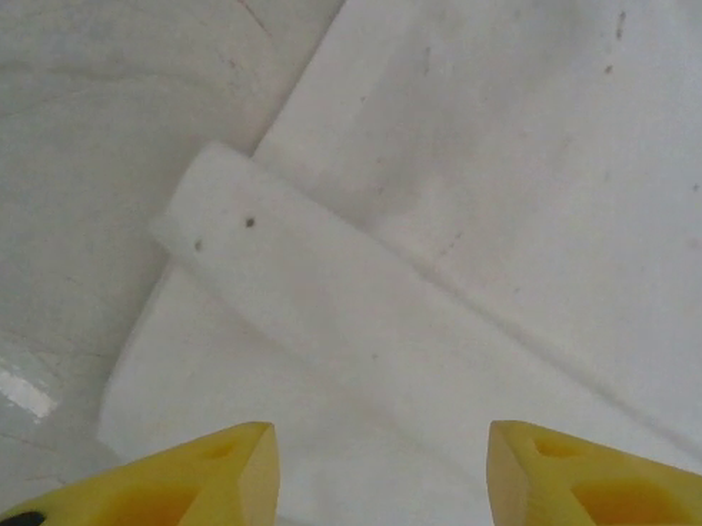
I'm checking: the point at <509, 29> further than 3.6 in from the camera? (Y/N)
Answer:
Y
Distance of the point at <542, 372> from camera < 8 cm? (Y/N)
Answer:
N
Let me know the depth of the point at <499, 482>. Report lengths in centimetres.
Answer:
Looks like 8.8 cm.
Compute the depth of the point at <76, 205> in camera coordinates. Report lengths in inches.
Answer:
Estimated at 6.5 in.
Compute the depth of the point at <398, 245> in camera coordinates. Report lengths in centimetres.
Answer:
About 18.2 cm.
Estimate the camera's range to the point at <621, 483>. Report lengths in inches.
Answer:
It's 2.8 in away.
